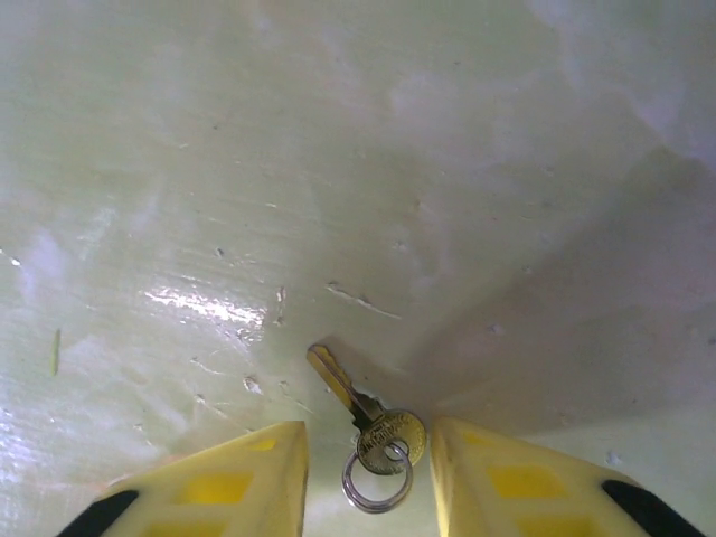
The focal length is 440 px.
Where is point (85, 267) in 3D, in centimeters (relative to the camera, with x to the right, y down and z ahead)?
(-6.0, 0.0, 9.5)

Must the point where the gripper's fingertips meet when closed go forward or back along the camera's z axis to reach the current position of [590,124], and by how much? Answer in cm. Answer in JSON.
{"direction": "back", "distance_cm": 1.7}

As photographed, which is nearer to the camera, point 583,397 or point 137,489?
point 137,489

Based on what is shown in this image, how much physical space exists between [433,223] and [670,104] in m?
0.045

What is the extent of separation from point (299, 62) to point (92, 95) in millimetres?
42

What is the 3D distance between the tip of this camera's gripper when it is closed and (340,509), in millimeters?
24

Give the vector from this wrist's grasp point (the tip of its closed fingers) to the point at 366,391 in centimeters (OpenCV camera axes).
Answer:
(-0.1, -1.0, 0.2)

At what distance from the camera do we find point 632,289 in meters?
0.083

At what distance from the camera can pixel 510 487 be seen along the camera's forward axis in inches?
2.83

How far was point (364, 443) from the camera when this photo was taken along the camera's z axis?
0.312 feet

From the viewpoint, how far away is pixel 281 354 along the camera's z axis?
9.4 centimetres

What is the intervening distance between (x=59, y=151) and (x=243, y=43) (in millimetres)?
45

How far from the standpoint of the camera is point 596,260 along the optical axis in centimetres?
8.2

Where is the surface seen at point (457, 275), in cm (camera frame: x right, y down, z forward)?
(1.9, 0.1, 8.6)

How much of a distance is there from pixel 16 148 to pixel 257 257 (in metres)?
0.055

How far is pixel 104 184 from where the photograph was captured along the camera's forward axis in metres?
0.089

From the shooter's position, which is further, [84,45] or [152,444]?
[152,444]

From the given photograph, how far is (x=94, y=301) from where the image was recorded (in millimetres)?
96

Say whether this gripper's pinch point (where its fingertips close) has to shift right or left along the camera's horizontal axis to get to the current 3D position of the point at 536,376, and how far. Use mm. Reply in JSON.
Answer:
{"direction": "right", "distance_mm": 34}

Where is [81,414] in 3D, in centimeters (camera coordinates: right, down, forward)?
(-6.8, 3.5, 10.5)

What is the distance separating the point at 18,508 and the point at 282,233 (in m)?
0.107

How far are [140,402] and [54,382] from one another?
0.072 ft

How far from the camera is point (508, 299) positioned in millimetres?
86

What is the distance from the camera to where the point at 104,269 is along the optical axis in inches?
3.70

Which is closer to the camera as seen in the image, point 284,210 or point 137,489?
point 137,489
